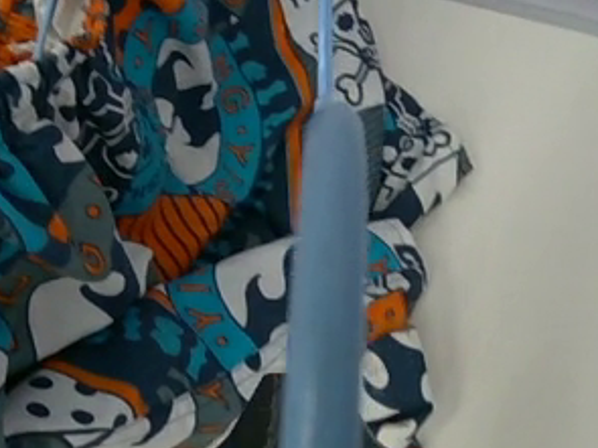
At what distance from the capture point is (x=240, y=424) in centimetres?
11.0

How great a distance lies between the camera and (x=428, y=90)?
0.64 m

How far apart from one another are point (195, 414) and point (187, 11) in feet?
0.71

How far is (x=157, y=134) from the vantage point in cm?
44.2

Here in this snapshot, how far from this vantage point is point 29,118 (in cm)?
31.5

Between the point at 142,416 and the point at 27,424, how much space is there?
57 millimetres

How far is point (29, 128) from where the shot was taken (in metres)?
0.31

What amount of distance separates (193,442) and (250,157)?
0.740ft

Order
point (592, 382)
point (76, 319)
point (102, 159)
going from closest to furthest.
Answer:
point (76, 319), point (102, 159), point (592, 382)

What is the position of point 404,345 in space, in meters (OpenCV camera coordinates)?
(0.066, 0.077, 0.493)

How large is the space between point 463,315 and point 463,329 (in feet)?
0.04

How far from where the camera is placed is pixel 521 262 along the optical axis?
0.56m

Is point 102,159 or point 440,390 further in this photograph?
point 440,390

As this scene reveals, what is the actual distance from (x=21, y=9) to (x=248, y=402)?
0.32 metres

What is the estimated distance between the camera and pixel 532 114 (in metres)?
0.62

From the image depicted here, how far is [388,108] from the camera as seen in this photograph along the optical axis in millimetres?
613

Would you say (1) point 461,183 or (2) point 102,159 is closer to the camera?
(2) point 102,159

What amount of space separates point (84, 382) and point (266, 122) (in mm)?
262

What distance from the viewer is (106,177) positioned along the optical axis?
16.45 inches

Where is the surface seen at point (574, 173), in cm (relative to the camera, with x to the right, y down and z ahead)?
(20.4, -3.7, 58.9)

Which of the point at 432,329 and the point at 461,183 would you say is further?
the point at 461,183

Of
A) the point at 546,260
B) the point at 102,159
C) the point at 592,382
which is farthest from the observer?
the point at 546,260

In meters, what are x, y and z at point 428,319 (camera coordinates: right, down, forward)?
(0.091, 0.068, 0.556)
